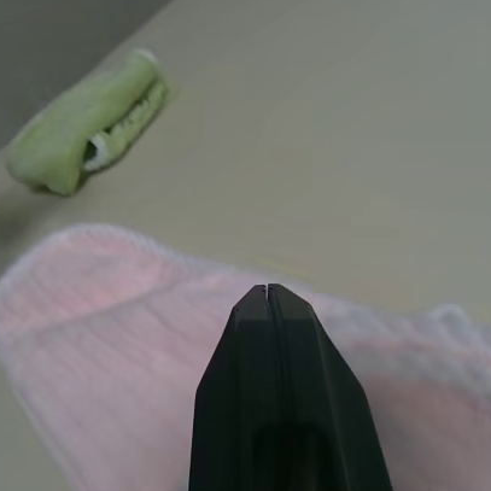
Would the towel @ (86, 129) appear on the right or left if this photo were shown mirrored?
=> Right.
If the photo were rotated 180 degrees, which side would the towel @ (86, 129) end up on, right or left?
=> Right.
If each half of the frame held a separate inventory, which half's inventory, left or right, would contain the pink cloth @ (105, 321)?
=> Left.
